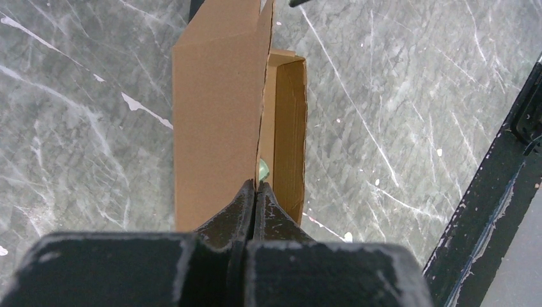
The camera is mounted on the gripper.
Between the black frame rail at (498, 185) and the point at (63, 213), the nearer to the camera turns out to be the point at (63, 213).
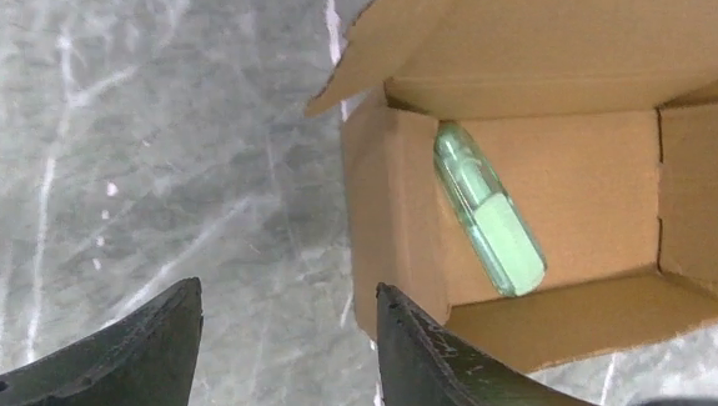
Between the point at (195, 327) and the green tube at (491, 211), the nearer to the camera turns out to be the point at (195, 327).
